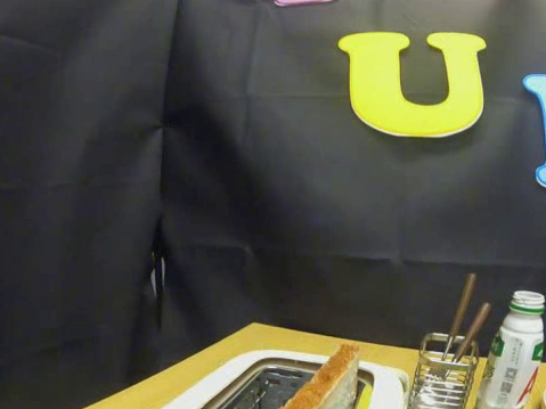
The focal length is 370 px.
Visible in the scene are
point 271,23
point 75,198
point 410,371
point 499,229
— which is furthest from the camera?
point 271,23

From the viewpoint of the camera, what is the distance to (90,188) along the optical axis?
29.95 inches

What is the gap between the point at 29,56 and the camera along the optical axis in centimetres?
61.4

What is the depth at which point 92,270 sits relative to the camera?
29.51 inches

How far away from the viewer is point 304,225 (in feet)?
2.55

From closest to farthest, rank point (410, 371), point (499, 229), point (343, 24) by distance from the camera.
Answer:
point (410, 371) < point (499, 229) < point (343, 24)

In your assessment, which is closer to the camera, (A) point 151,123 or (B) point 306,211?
(B) point 306,211

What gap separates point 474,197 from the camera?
66.3cm

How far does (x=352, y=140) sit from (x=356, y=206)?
0.531 feet

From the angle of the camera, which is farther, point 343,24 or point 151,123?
point 151,123

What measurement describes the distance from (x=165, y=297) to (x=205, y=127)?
50.5 cm

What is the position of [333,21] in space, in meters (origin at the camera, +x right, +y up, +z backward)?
(0.141, 0.544, -0.832)

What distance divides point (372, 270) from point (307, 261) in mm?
138

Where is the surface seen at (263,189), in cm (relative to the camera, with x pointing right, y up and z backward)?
(-2.0, 3.8, -81.9)

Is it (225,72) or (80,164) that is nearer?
(80,164)

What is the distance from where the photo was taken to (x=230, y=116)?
34.38 inches

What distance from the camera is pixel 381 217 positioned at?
0.72 meters

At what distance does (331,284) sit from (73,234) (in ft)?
1.84

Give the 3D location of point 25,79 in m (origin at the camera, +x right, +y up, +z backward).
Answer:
(-0.508, 0.335, -0.616)

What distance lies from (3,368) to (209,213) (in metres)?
0.61

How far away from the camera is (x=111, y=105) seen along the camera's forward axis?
0.81m

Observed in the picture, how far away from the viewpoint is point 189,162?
904 millimetres

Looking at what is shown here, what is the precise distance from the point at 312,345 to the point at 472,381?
13.45 inches
